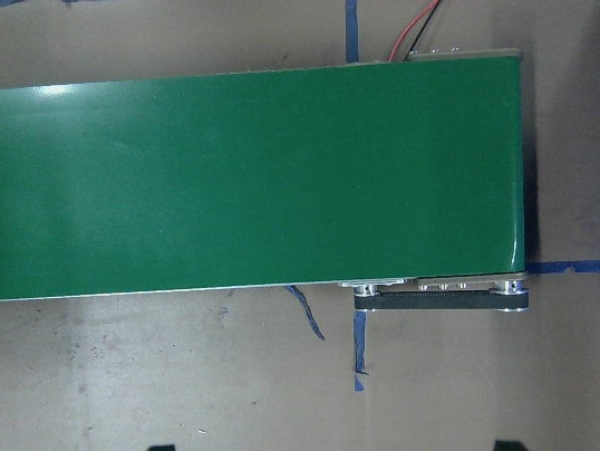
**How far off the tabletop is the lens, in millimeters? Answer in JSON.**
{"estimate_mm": 443}

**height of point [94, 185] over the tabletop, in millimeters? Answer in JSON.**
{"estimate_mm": 73}

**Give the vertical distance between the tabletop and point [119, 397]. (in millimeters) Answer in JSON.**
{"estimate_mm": 0}

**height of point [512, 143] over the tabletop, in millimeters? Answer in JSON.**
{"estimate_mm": 71}

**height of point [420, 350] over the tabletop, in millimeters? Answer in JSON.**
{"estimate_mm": 0}

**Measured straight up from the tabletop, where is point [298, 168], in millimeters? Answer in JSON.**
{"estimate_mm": 72}

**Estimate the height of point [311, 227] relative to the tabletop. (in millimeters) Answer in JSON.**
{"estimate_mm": 73}

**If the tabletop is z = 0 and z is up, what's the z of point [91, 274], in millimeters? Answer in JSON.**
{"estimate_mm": 75}

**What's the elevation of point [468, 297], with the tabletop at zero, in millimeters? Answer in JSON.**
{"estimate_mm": 72}

